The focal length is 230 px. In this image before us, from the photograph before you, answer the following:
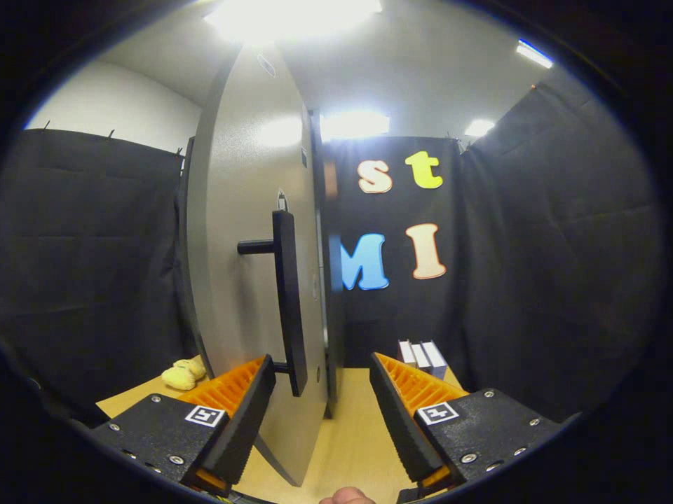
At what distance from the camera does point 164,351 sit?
82.8cm

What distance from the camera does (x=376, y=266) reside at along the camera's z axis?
1000 millimetres

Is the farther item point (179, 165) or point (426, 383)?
point (179, 165)

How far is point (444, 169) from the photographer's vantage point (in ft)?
3.293

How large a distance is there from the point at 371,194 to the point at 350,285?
490mm

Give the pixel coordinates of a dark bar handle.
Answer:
(289, 301)

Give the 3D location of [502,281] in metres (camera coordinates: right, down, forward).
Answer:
(0.684, 0.127, 0.761)

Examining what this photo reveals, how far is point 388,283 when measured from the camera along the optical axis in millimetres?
987

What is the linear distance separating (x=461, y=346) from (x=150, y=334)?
153.2 cm

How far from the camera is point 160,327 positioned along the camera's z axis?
863 millimetres

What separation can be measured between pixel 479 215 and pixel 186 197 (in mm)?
1114

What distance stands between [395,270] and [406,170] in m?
0.562

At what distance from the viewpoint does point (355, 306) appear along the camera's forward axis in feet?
3.255

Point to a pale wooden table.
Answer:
(355, 435)

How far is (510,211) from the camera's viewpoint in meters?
0.719

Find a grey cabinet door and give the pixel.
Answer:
(252, 281)

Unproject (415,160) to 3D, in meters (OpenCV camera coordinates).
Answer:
(0.401, -0.531, 1.031)

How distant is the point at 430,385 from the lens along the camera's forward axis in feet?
0.281

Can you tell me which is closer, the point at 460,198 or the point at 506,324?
the point at 506,324
